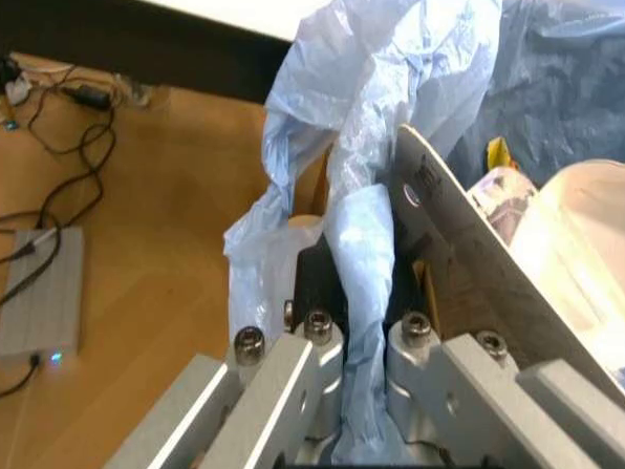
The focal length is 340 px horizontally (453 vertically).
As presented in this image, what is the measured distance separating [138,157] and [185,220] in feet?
0.79

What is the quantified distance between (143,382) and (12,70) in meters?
0.80

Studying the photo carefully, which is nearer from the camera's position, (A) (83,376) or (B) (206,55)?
(B) (206,55)

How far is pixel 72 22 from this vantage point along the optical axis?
0.17m

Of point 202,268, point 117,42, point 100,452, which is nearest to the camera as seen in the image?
point 117,42

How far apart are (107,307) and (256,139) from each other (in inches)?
26.73

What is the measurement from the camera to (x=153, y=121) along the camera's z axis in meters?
1.19

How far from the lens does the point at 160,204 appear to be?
1034 mm

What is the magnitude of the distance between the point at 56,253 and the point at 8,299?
114 millimetres

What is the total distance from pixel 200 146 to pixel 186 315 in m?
0.50

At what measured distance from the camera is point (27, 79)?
3.602 ft

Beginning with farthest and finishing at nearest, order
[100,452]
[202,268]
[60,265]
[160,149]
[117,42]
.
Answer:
[160,149] > [202,268] > [60,265] > [100,452] > [117,42]

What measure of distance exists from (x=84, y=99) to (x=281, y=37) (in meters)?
1.24

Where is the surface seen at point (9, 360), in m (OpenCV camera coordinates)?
(-0.627, 0.196, 0.710)

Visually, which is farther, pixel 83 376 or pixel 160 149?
pixel 160 149

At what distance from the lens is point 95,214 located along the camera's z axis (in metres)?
0.95

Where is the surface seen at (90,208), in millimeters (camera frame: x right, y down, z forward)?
(-620, -55, 958)

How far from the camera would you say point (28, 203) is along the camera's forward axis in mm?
913

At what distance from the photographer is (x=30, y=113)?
105.6cm

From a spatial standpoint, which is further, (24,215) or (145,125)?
(145,125)

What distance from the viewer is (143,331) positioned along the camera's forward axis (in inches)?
32.89

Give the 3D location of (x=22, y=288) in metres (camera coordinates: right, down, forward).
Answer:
(-0.647, 0.090, 0.765)

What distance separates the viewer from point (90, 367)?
764 millimetres
